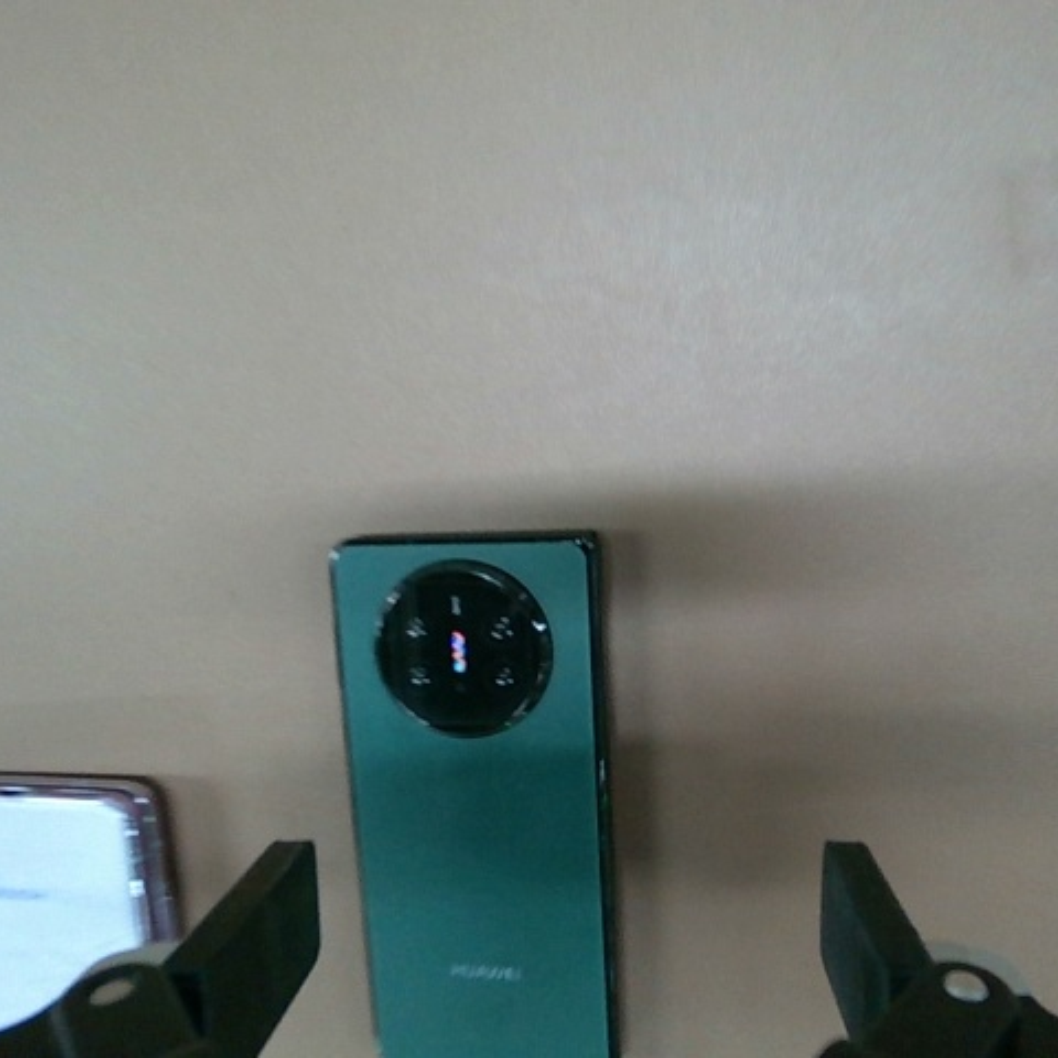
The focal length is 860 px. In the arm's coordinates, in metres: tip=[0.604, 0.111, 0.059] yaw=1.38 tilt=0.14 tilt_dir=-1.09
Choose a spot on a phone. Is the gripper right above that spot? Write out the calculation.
Phone: pixel (468, 633)
Going straight down, the gripper lands at: (610, 733)
Error right in the image ≈ -0.036 m
Error up in the image ≈ 0.028 m
Image right, in the arm's axes = (cos(yaw), sin(yaw)) = (cos(1.38), sin(1.38)) = (0.190, 0.982)
Image up, in the arm's axes = (-sin(yaw), cos(yaw)) = (-0.982, 0.190)
Move = error right * image right + error up * image up = -0.036 * (0.190, 0.982) + 0.028 * (-0.982, 0.190) = (-0.034, -0.030) m
Target = tip + move = (0.604, 0.111) + (-0.034, -0.030) = (0.570, 0.081) m
Length of the move = sqrt((-0.034)^2 + (-0.030)^2) = 0.045 m
Lined up (within 0.02 m)? 0.045 >= 0.02, so no
